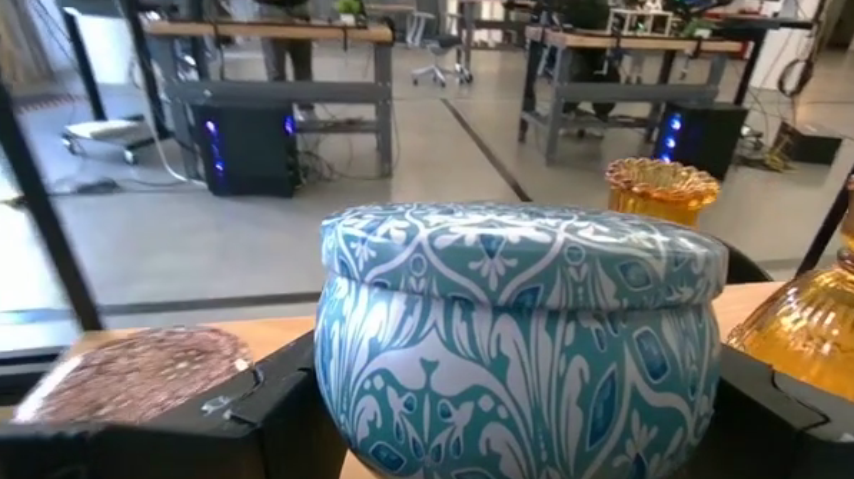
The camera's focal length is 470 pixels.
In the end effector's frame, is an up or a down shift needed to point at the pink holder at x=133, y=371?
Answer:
Down
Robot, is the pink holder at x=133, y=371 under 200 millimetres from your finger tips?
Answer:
Yes
